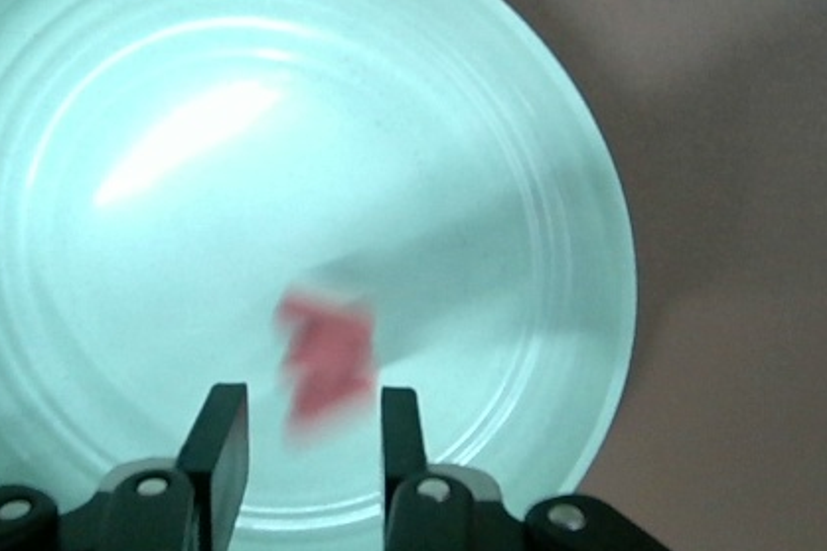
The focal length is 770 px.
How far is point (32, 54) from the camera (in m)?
0.20
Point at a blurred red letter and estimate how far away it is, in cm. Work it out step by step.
Pixel: (328, 358)
Edges: (283, 365), (373, 356)
Span in the image = √((373 − 283)² + (365 − 356)²) = 90 px
Actual span ≈ 2.6 cm
Depth = focal length × actual span ÷ span in the image = 770 × 2.6 ÷ 90 = 22.2 cm
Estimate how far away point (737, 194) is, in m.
0.20
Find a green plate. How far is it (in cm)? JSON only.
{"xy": [56, 176], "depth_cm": 21.5}
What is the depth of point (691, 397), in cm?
21.1
